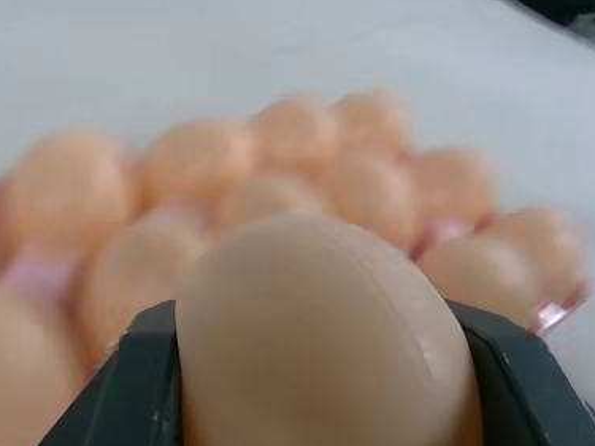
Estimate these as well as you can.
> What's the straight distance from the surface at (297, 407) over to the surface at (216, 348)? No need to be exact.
12 mm
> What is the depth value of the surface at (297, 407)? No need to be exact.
68 mm
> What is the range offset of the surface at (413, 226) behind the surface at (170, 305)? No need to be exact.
143 mm
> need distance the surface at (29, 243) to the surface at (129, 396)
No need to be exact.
116 mm
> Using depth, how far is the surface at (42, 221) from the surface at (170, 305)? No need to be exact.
98 mm
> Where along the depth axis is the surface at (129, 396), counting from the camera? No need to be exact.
66 mm
